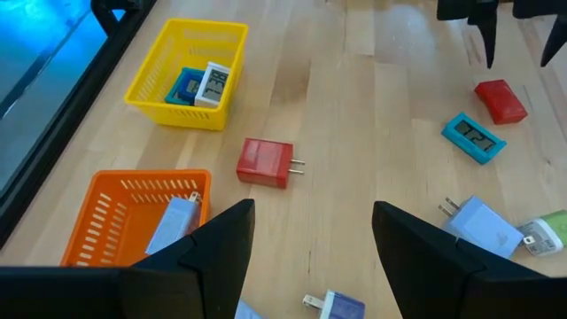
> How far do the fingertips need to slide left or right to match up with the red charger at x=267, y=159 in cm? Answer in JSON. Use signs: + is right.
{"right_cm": -3.2}
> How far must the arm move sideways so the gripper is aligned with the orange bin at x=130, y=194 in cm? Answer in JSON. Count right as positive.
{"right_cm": -17.2}
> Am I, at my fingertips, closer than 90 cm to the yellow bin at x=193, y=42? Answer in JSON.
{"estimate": true}
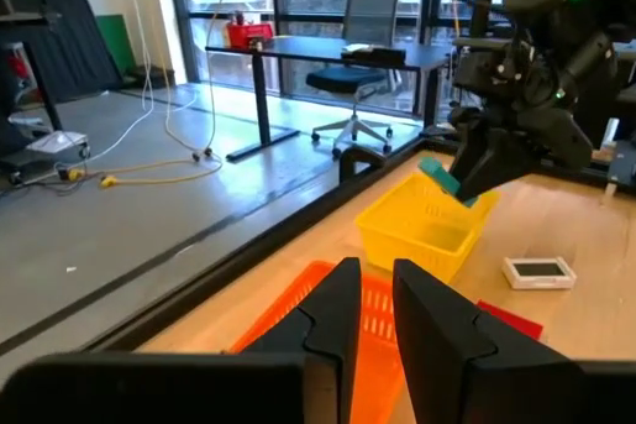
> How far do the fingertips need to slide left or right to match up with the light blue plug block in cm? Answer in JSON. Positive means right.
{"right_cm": 8.2}
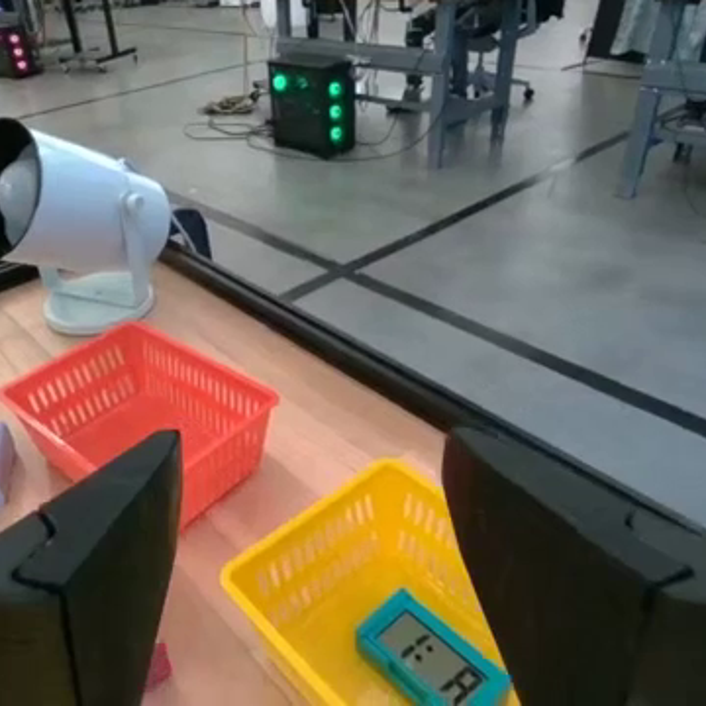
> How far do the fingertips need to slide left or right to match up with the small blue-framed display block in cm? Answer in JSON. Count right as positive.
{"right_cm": 6.0}
